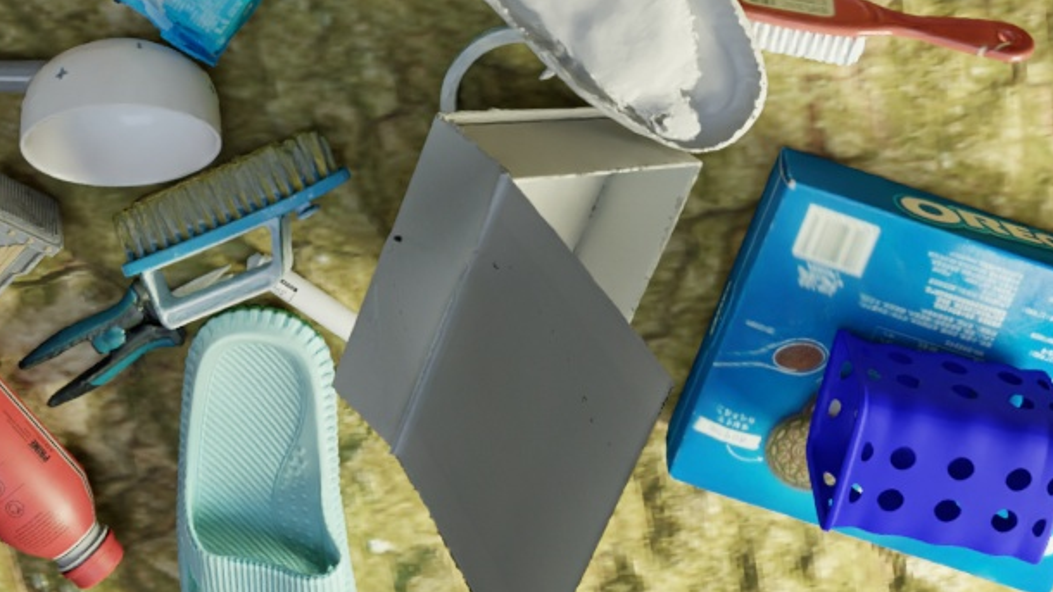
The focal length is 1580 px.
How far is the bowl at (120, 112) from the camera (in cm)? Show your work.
Edge pixels: (20, 114), (220, 114)
True span parallel to the image plane ≈ 10.9 cm
Apparent span = 220 − 20 = 200 px
Distance from the camera = focal length × true span ÷ apparent span = 1580 × 10.9 ÷ 200 = 86.1 cm
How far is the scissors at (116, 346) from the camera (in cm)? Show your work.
Edge pixels: (19, 368), (146, 283)
True span parallel to the image plane ≈ 9.1 cm
Apparent span = √((146 − 19)² + (368 − 283)²) = 153 px
Distance from the camera = focal length × true span ÷ apparent span = 1580 × 9.1 ÷ 153 = 94.0 cm
